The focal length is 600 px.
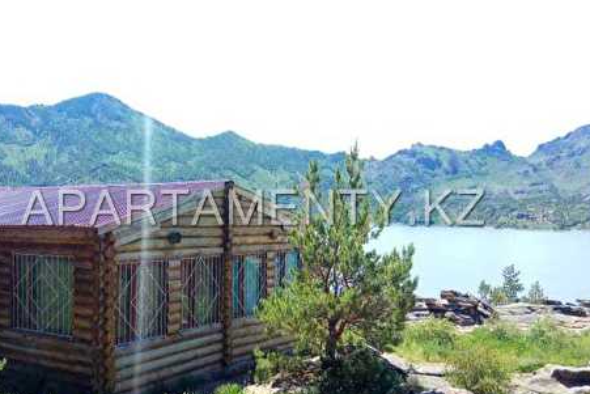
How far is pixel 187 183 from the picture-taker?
13854 mm

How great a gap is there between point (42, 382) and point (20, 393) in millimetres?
417

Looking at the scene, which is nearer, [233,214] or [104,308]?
[104,308]

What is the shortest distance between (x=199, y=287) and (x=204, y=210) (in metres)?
1.67

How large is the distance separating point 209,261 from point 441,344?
7.81 m

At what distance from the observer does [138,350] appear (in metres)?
11.1

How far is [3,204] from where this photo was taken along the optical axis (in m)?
14.0

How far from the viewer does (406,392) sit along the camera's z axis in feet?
37.7

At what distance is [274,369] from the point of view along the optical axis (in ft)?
37.6

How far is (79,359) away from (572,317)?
82.3ft

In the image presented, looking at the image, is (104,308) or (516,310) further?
(516,310)

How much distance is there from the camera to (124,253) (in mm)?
10886

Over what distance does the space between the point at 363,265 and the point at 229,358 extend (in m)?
4.19

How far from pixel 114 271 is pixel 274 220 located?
203 inches

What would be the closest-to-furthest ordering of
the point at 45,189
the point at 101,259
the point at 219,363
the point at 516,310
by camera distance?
the point at 101,259 < the point at 219,363 < the point at 45,189 < the point at 516,310

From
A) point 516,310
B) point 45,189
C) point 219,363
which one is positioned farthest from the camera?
point 516,310

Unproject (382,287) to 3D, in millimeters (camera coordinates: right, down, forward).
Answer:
(1605, 1664, 11159)

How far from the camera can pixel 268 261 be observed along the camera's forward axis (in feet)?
48.9

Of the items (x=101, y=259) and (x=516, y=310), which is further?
(x=516, y=310)

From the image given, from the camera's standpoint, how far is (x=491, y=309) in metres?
26.9

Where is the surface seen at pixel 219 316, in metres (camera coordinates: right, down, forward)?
(-1.70, 2.66, 13.35)

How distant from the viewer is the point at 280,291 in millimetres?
11595

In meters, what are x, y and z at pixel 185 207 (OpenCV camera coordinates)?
(-2.25, 0.22, 12.22)
